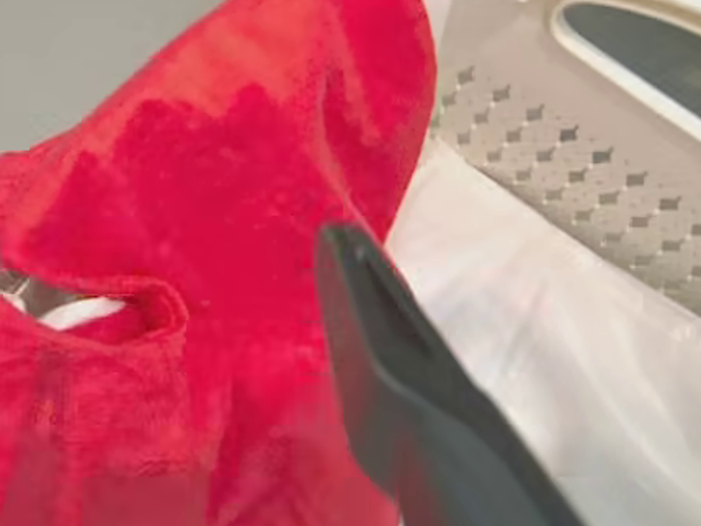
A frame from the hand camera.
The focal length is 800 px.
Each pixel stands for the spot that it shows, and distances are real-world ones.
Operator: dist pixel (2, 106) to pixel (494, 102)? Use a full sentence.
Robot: The Euclidean distance from pixel (2, 106) to pixel (494, 102) measures 198 mm.
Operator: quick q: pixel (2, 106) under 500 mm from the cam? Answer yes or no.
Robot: yes
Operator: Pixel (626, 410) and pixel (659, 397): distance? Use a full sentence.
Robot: Between pixel (626, 410) and pixel (659, 397), the distance is 11 mm.
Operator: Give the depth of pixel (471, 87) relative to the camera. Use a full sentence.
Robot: Seen from the camera, pixel (471, 87) lies at a depth of 303 mm.
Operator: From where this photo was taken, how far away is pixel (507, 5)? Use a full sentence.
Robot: The range from the camera to pixel (507, 5) is 267 mm.
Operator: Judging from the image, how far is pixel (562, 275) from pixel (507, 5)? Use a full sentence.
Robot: distance from pixel (562, 275) to pixel (507, 5) is roughly 103 mm
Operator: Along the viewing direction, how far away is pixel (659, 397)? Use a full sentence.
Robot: The range from the camera to pixel (659, 397) is 300 mm.
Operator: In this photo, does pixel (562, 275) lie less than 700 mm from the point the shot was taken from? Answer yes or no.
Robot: yes
